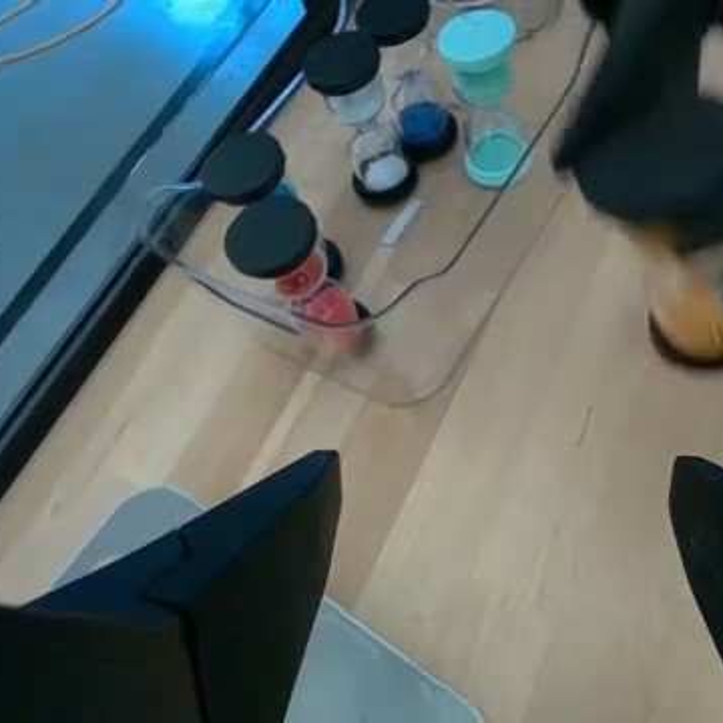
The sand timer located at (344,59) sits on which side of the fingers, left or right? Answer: left
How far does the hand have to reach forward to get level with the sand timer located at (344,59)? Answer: approx. 31 cm
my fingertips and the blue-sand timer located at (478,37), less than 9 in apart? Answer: no
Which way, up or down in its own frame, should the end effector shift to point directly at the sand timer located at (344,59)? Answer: up
